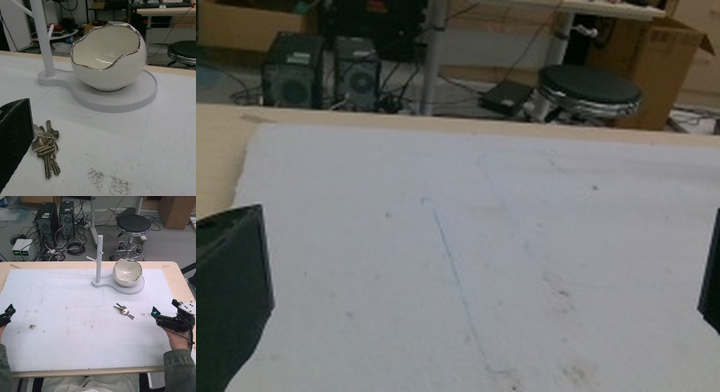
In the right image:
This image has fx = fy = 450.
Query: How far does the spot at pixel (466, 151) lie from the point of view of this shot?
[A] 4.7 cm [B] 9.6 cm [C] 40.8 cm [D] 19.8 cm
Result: [C] 40.8 cm
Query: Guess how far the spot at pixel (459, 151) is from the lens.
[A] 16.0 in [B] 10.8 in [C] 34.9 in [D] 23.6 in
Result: [A] 16.0 in
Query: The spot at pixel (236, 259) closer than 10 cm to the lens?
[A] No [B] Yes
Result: [B] Yes
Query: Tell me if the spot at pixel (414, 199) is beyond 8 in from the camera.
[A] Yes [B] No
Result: [A] Yes
